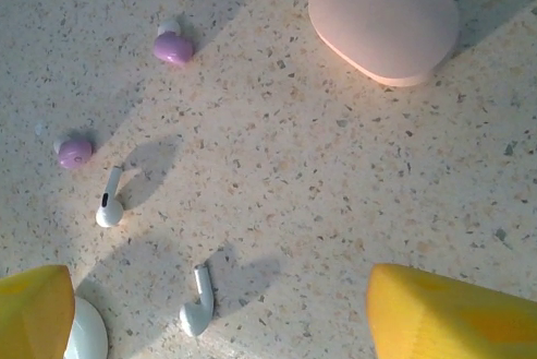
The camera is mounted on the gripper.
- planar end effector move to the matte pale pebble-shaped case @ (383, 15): 0.062 m right, 0.040 m up
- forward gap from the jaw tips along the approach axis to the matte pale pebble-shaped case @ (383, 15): 0.094 m
